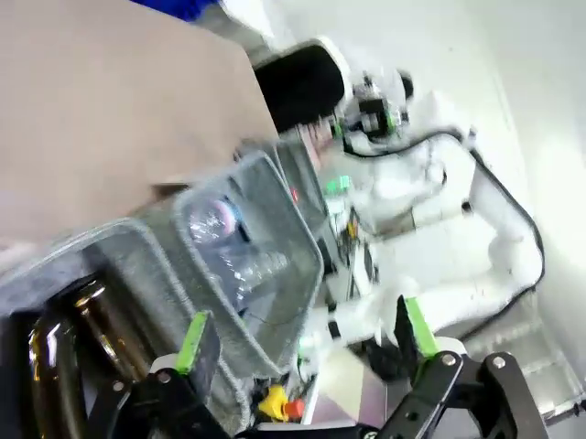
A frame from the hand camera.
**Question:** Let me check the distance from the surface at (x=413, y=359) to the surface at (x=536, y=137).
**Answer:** It's about 3.15 m.

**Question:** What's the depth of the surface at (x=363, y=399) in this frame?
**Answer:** Around 1.02 m.

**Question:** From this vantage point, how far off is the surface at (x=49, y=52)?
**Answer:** Its depth is about 0.25 m.

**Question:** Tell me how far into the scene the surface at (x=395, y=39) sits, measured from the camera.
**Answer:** The camera is 2.75 m from the surface at (x=395, y=39).

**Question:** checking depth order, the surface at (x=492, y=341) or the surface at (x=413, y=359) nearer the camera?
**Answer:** The surface at (x=413, y=359) is in front.

